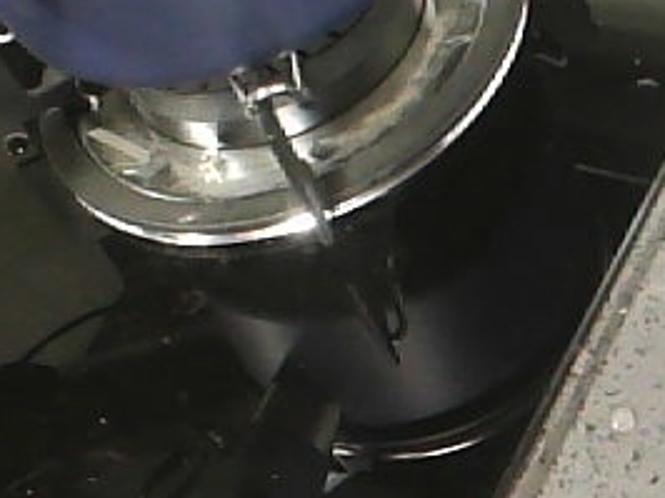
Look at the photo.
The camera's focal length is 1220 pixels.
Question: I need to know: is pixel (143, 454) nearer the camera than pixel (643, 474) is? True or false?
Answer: false

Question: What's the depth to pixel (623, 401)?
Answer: 0.312 metres

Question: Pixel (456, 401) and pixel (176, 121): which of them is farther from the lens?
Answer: pixel (176, 121)

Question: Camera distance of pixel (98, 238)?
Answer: 0.407 metres

